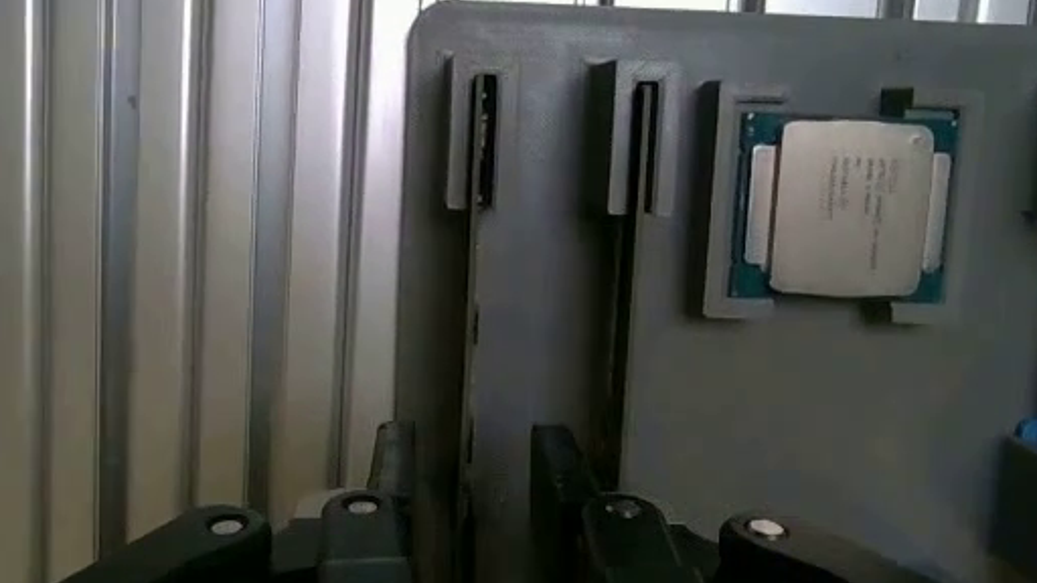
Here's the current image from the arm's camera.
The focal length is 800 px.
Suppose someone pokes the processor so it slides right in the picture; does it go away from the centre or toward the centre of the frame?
Away from the centre.

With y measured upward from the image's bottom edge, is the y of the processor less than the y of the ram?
No.

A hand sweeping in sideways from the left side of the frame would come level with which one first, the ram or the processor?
The ram.

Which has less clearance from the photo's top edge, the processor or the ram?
The processor.

